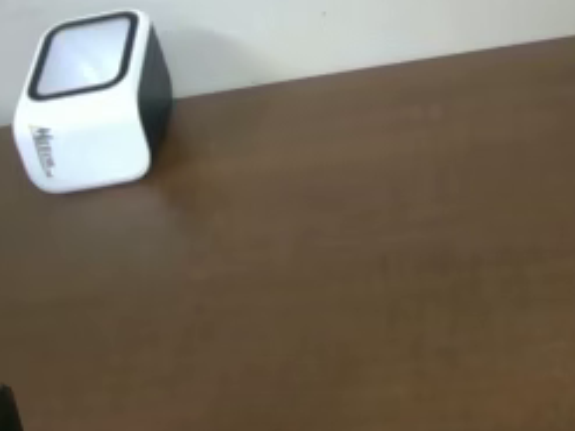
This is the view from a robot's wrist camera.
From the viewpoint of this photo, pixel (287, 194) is 488 millimeters away.
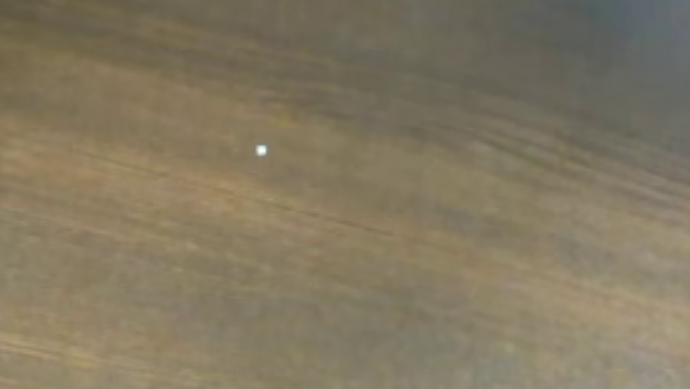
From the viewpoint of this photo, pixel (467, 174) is 512 millimeters away.
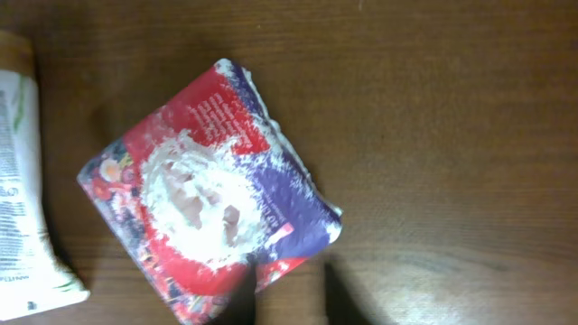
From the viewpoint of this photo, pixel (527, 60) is 224 millimeters away.
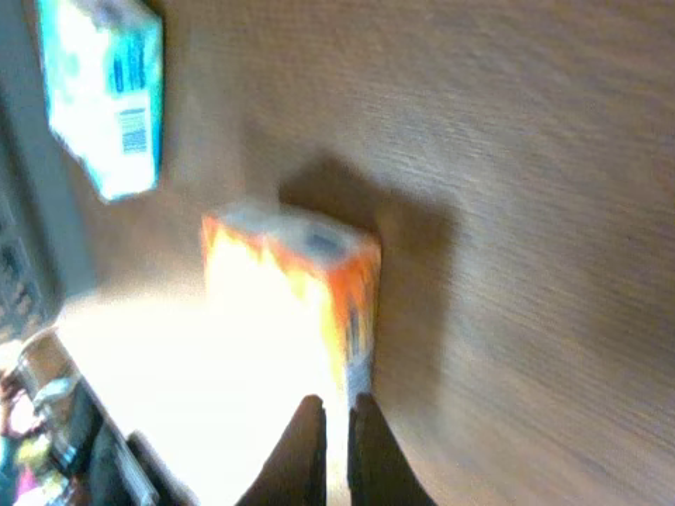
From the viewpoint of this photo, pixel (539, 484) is 110 millimeters away.
